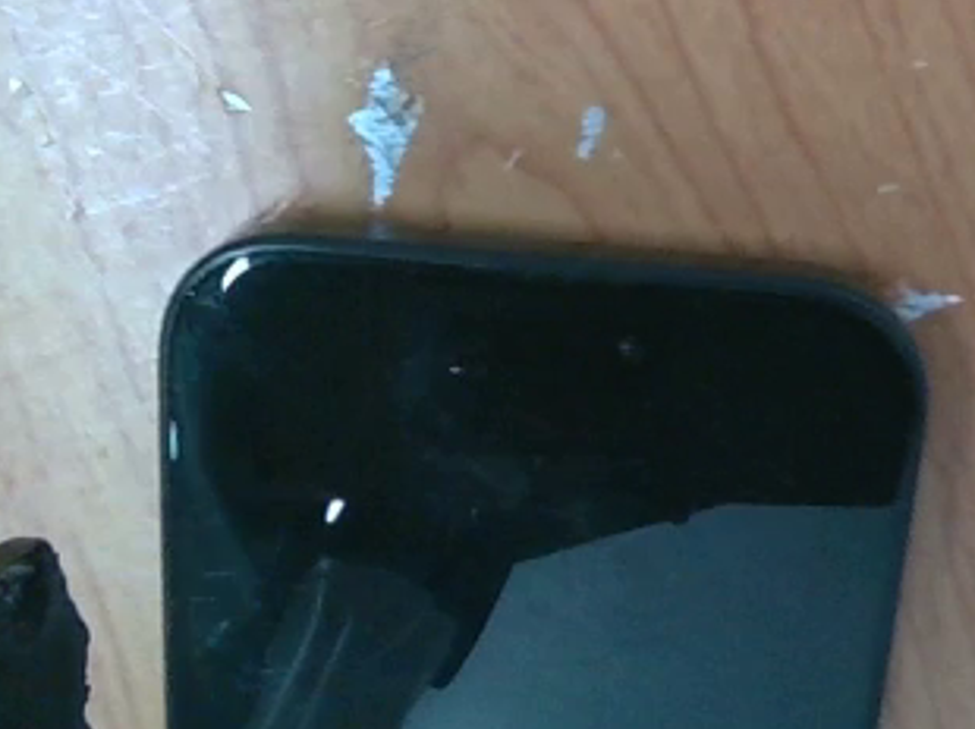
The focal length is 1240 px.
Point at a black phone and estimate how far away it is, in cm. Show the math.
Location: (533, 532)
Endpoints: (168, 592), (894, 592)
Apparent size = 894 - 168 = 726 px
Actual size: about 7.3 cm
Depth = focal length * actual size / apparent size = 1240 * 7.3 / 726 = 12.5 cm
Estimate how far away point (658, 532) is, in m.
0.123
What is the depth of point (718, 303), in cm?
11.7
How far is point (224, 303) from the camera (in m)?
0.116
